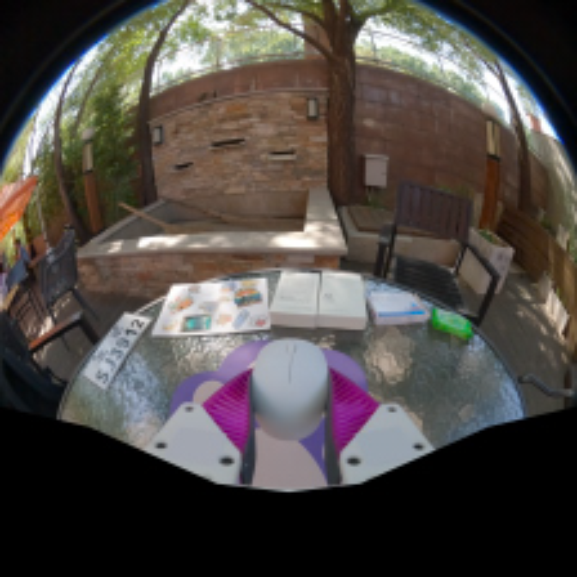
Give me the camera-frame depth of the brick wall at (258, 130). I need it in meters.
approx. 2.337 m
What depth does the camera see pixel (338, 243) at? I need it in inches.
approx. 48.5 in
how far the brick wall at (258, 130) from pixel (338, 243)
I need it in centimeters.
approx. 218.0 cm
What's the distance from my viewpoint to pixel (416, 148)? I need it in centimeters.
approx. 237.0 cm
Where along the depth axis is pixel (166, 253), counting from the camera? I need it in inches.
approx. 52.9 in
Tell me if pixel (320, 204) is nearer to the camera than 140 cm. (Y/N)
N
